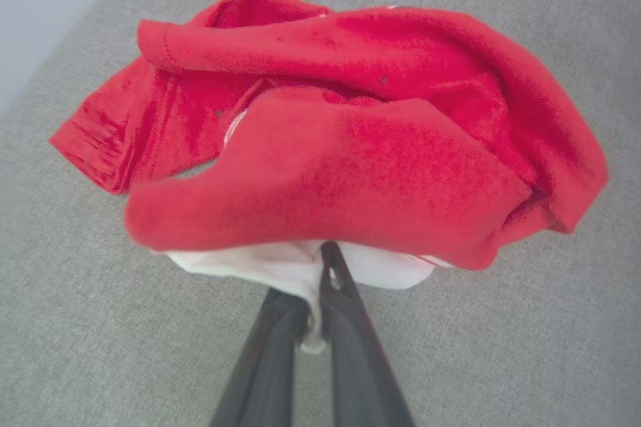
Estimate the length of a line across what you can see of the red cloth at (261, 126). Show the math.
Actual size ≈ 27.1 cm
Opposite edges: (74, 115), (598, 147)
Size in the image = √((598 - 74)² + (147 - 115)²) = 525 px
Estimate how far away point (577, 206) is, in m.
0.130
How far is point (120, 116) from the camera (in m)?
0.187
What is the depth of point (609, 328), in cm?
17.8
